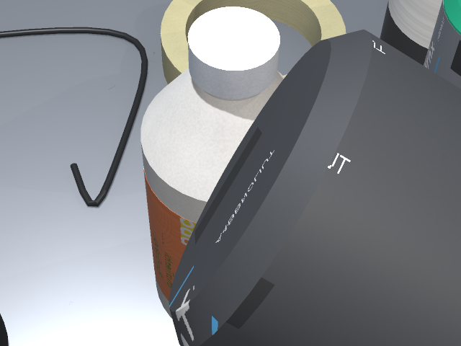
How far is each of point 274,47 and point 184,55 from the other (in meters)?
0.186

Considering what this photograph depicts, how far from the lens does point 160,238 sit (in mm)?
325

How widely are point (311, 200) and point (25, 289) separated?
0.866 ft

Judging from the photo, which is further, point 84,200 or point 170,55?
point 170,55

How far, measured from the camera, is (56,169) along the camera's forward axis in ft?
1.391

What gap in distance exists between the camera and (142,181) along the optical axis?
42.0cm

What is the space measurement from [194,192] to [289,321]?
134mm

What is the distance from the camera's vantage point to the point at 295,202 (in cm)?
14.7

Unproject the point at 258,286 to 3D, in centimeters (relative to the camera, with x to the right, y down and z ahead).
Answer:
(0.5, 2.1, 15.0)

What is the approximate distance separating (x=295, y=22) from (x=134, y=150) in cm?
13.1

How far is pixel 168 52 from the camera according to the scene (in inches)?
17.44

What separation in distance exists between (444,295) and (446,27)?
18.3 cm

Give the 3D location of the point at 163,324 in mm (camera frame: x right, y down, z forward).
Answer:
(-31, 69, 371)

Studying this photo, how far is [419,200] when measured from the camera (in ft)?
0.493

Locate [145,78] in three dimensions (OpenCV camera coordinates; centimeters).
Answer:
(-4.8, -5.3, 46.0)

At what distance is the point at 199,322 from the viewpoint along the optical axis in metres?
0.164

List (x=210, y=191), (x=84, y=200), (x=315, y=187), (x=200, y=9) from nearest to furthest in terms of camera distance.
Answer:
(x=315, y=187), (x=210, y=191), (x=84, y=200), (x=200, y=9)

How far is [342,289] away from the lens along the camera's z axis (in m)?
0.149

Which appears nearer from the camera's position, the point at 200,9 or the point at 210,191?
the point at 210,191

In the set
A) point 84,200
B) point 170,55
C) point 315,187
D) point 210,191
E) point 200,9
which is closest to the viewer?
point 315,187

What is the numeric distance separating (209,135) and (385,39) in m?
0.212

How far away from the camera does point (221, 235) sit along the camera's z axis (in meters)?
0.173

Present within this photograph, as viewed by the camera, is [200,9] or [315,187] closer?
[315,187]
